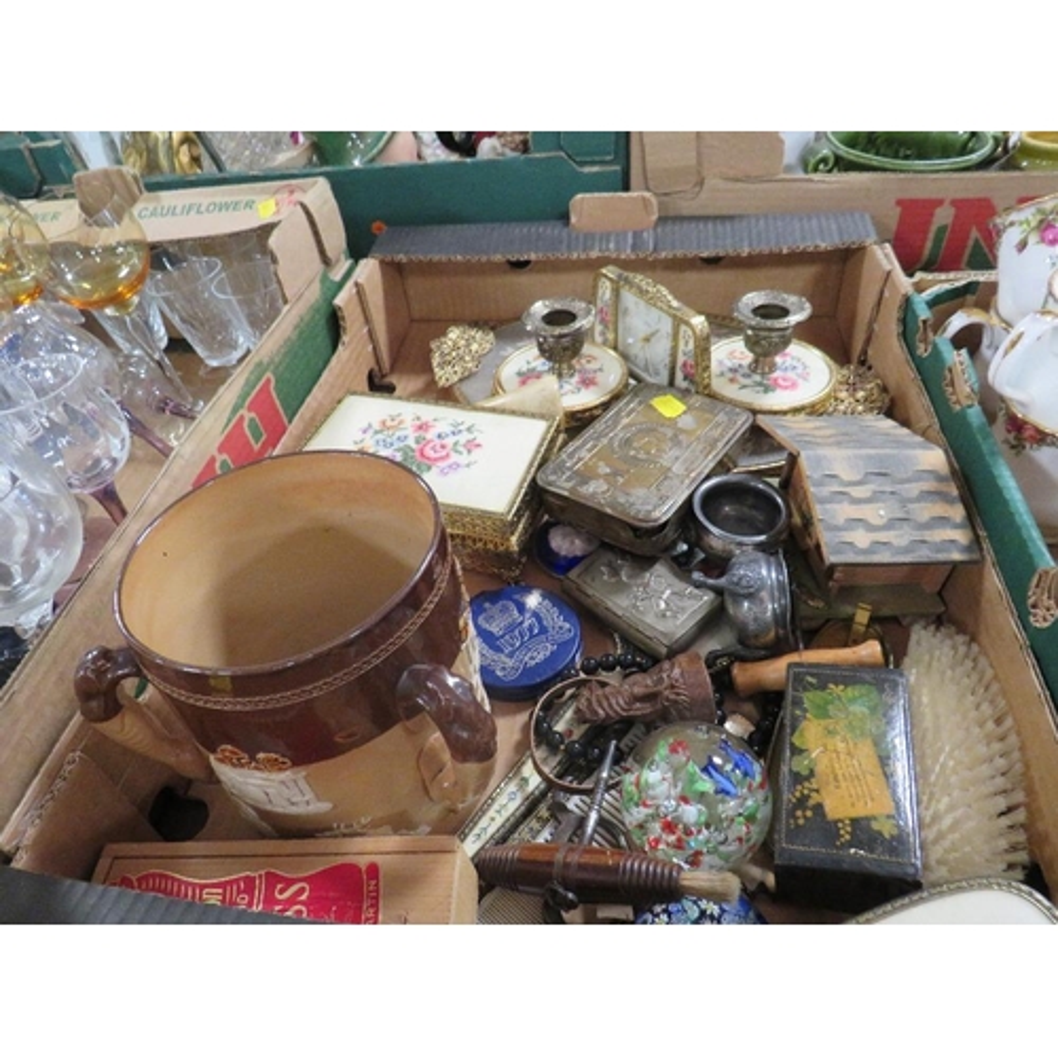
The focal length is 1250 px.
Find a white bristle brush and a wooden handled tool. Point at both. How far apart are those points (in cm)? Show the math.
White bristle brush: pixel (963, 760), depth: about 56.5 cm
Wooden handled tool: pixel (599, 874), depth: about 52.1 cm
Difference in the image plane: about 17.1 cm
Depth difference = 56.5 - 52.1 = 4.4 cm
Total distance = sqrt(difference in the image plane^2 + depth difference^2) = sqrt(17.1^2 + 4.4^2) = 17.7 cm
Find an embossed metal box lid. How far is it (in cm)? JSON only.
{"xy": [642, 466], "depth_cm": 68.2}
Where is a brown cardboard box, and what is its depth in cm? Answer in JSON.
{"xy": [307, 879], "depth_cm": 51.1}
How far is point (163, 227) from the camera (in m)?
0.827
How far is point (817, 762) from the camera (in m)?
0.553
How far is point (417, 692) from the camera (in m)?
0.469
